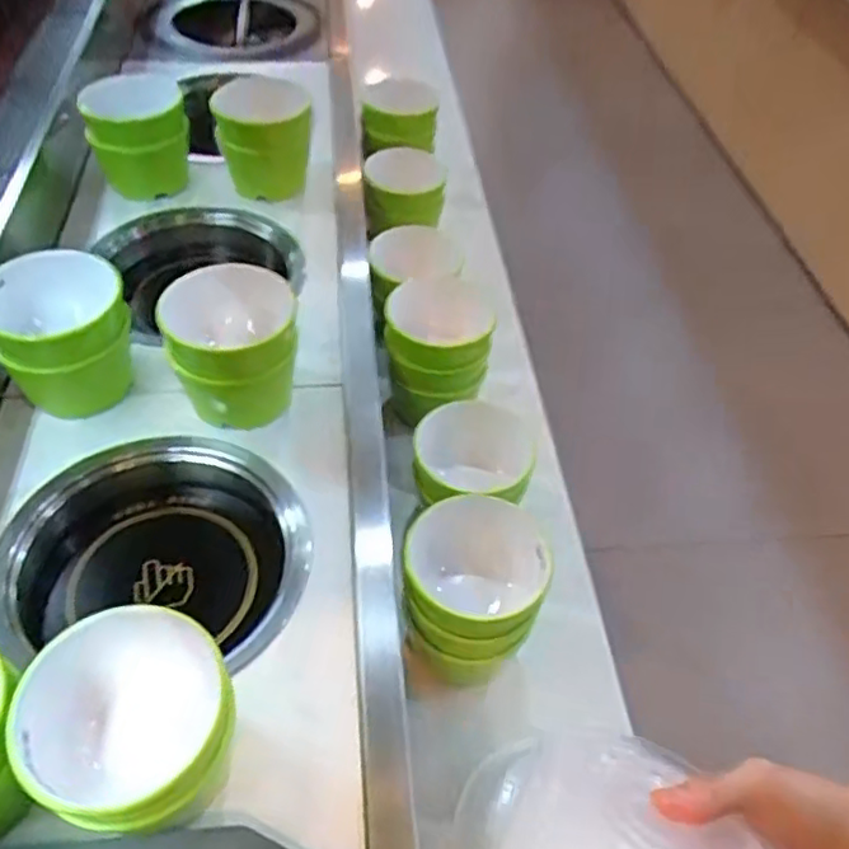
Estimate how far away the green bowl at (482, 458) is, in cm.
70.7
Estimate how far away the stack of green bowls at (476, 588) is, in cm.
62.1
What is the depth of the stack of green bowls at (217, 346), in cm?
65.5
